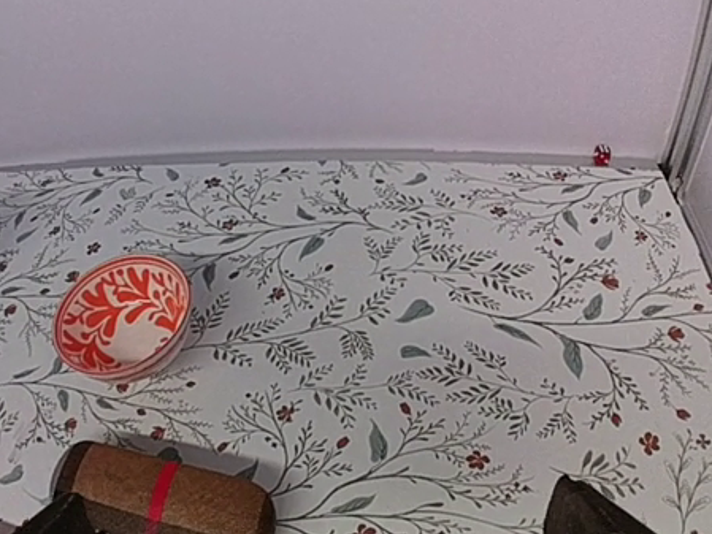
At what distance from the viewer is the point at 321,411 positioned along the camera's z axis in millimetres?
377

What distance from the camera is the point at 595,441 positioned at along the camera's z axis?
34.2 centimetres

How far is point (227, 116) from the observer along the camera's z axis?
582 millimetres

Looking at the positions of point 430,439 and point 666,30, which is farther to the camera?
point 666,30

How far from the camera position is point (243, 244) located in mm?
497

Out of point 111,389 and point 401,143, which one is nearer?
point 111,389

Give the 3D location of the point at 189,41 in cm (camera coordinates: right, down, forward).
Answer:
(-17.3, -23.7, 51.6)

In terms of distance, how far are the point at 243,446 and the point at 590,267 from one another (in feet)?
1.06

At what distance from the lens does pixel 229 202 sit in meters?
0.54

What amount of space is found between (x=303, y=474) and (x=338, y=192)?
290 mm

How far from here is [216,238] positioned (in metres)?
0.51

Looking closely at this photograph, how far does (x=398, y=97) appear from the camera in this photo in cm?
55.0

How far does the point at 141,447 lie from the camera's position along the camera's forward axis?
36.0 cm

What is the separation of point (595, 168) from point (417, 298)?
0.877 ft

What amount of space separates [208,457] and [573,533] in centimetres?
31.3

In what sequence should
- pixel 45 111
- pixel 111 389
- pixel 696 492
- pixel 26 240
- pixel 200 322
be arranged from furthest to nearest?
pixel 45 111
pixel 26 240
pixel 200 322
pixel 111 389
pixel 696 492

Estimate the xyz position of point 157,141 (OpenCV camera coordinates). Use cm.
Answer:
(-23.9, -15.1, 61.2)

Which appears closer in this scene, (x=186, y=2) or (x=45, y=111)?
(x=186, y=2)

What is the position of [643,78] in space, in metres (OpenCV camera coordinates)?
(0.309, -0.197, 0.500)

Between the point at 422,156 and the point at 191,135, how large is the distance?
0.27m

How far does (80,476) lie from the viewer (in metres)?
0.30

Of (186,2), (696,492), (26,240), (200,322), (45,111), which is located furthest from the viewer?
(45,111)

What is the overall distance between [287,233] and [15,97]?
1.384 feet
